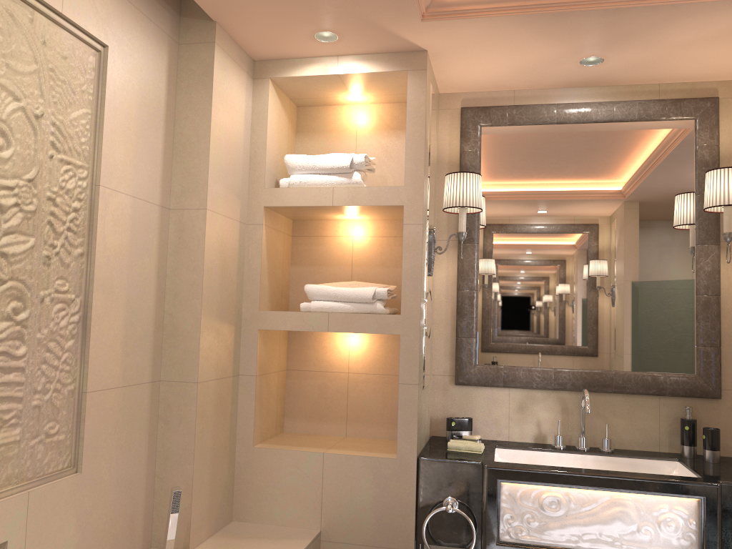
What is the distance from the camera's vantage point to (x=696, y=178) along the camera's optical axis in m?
2.79

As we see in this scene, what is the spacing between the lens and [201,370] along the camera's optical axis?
91.9 inches

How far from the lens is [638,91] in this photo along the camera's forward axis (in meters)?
2.89

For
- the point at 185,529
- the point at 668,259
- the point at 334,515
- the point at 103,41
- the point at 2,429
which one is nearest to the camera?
the point at 2,429

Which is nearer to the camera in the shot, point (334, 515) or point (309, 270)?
point (334, 515)

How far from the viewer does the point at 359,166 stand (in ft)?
8.71

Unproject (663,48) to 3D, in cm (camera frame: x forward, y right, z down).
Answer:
(251, 118, -90)

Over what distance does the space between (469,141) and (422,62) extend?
530 millimetres

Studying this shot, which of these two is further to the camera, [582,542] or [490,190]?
[490,190]

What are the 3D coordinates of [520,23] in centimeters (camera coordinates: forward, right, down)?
(235, 57, -93)

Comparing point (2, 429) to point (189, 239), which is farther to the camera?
point (189, 239)

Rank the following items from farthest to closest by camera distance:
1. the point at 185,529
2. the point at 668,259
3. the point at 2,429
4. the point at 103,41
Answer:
1. the point at 668,259
2. the point at 185,529
3. the point at 103,41
4. the point at 2,429

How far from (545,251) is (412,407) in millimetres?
982

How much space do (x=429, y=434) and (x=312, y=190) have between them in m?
1.23

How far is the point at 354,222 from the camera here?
3.00 metres

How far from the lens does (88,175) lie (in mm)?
1962

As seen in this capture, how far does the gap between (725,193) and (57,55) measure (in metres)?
2.40

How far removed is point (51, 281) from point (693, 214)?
8.35 ft

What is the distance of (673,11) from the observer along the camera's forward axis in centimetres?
222

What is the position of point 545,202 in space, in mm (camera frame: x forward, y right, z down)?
(2922, 829, -331)

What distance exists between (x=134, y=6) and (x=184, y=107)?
393 millimetres

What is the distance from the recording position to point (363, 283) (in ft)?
9.07

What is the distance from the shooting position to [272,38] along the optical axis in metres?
2.54
